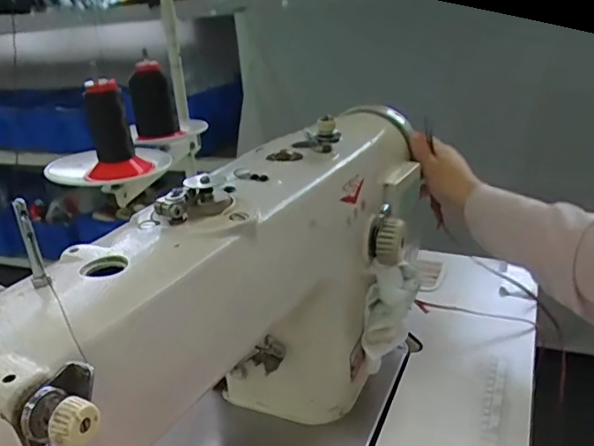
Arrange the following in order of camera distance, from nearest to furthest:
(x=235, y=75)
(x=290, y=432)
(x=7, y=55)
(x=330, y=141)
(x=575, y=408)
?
(x=330, y=141) < (x=290, y=432) < (x=575, y=408) < (x=235, y=75) < (x=7, y=55)

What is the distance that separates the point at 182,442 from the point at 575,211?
0.398 meters

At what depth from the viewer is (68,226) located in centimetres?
209.6

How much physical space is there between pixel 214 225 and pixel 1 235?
2.320m

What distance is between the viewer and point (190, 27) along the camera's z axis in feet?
5.989

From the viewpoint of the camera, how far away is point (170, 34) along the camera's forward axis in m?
0.699

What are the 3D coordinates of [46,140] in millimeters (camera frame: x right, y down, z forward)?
(-1022, -336, 2133)

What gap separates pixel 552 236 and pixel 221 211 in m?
0.320

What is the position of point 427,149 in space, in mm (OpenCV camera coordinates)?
(142, -80, 570)

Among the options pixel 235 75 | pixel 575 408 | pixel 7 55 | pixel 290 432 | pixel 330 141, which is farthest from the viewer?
pixel 7 55

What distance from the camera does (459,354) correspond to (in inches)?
21.39

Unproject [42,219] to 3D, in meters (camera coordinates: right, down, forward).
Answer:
(-1.021, -0.016, 2.103)

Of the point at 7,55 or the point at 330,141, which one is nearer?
the point at 330,141

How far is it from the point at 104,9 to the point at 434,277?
1.617 m

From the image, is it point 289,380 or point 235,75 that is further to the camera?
point 235,75

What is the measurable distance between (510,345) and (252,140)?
1.129 m

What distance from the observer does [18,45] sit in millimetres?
2108

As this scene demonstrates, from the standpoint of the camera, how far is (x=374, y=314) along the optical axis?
0.482 metres

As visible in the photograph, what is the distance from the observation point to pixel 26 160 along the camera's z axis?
6.313 ft

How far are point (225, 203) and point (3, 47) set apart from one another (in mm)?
2264

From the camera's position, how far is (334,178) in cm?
39.6

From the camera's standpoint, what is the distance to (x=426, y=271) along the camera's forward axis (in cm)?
67.7

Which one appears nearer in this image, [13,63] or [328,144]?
[328,144]
